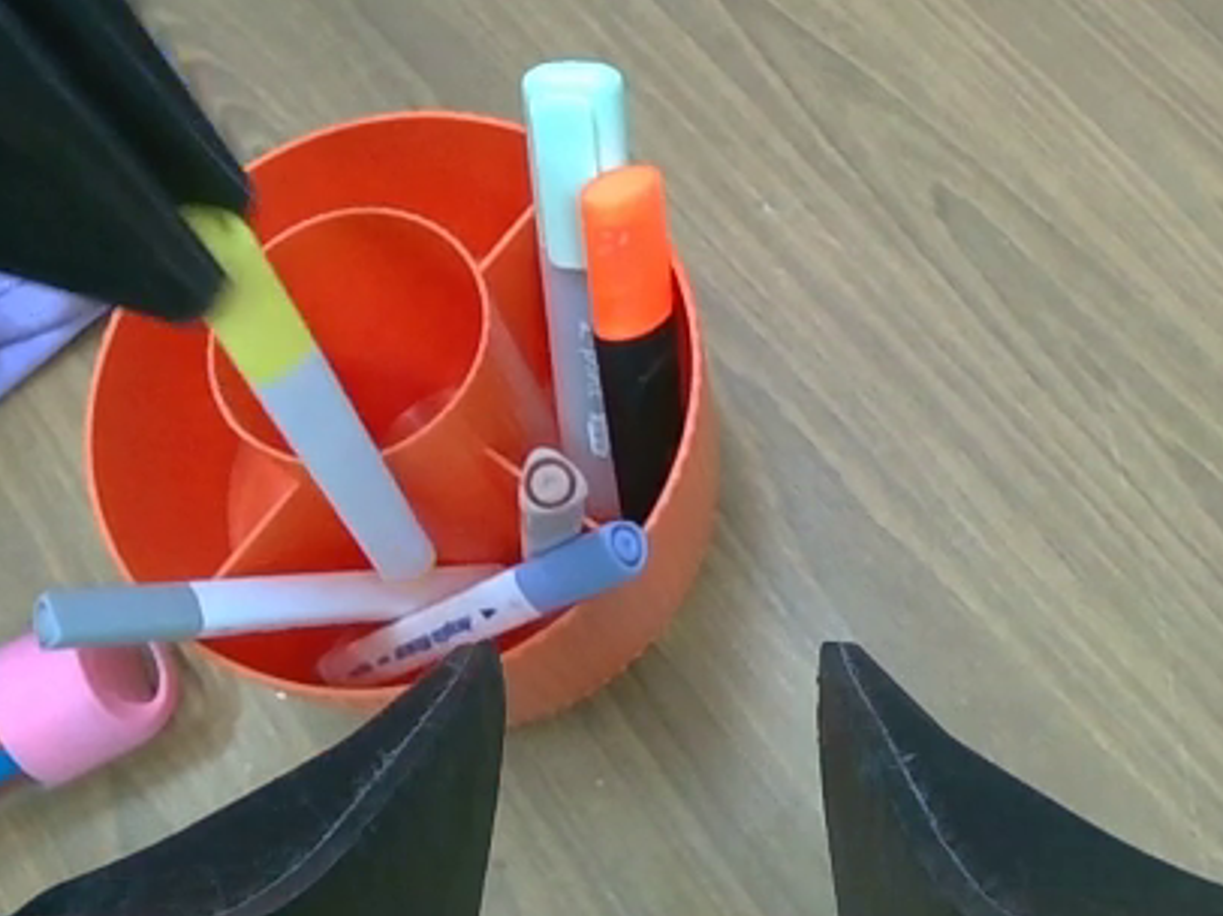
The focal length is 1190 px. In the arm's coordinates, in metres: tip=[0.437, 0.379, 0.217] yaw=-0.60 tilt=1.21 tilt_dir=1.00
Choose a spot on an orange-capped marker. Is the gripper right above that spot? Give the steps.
Orange-capped marker: pixel (625, 206)
Going straight down, the gripper lands at: (725, 819)
Gap right in the image ~ -0.015 m
Gap up in the image ~ 0.117 m
Image right, in the arm's axes = (cos(yaw), sin(yaw)) = (cos(-0.60), sin(-0.60)) = (0.825, -0.565)
Image up, in the arm's axes = (-sin(yaw), cos(yaw)) = (0.565, 0.825)
Move = gap right * image right + gap up * image up = -0.015 * (0.825, -0.565) + 0.117 * (0.565, 0.825) = (0.054, 0.105) m
New position = tip + move = (0.437, 0.379) + (0.054, 0.105) = (0.491, 0.484) m
Length of the move = sqrt(0.054**2 + 0.105**2) = 0.118 m
Lined up (within 0.02 m)? 0.118 >= 0.02, so no
